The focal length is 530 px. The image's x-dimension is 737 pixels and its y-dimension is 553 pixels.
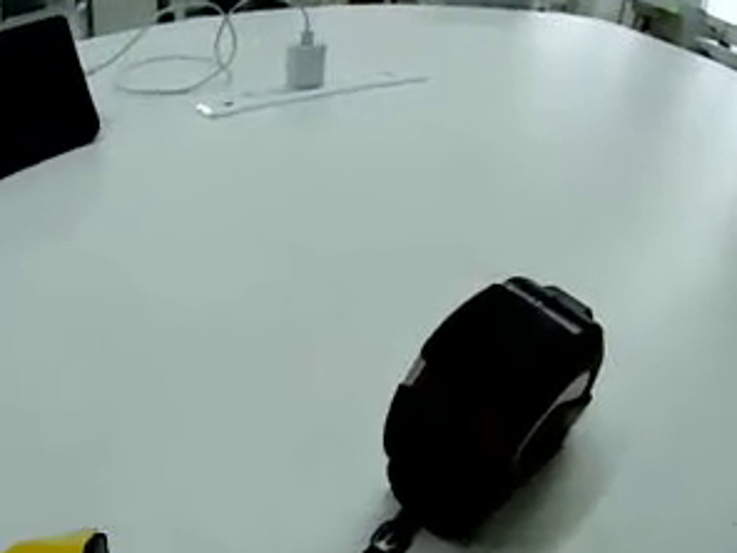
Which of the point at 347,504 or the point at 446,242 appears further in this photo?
the point at 446,242

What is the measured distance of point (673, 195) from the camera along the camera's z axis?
0.45 meters

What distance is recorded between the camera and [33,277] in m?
0.29

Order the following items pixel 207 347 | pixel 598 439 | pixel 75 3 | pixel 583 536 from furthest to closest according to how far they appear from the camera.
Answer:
pixel 75 3
pixel 207 347
pixel 598 439
pixel 583 536

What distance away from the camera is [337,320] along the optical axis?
28.2 cm

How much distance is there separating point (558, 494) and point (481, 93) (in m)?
0.56

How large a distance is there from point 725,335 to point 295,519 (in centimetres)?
28.3

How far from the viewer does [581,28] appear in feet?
4.54

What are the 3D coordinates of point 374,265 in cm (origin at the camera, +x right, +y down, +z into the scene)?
(0.4, -0.7, 32.4)

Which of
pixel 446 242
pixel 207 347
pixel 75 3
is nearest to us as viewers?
pixel 207 347

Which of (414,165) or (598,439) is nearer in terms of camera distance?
(598,439)

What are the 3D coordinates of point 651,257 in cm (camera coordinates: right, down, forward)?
(20.9, -1.4, 35.4)

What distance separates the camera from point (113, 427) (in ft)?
0.71

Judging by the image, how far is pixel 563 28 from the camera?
1301mm

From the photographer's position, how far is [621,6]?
4.50m

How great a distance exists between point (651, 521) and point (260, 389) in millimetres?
186

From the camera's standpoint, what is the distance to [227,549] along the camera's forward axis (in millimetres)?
176

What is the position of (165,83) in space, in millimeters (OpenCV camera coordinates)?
(-264, -240, 609)

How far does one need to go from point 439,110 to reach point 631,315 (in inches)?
13.87

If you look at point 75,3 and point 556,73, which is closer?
point 556,73

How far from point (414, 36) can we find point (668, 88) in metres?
0.51

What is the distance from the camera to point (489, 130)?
529 millimetres

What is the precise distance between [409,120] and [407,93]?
100 millimetres
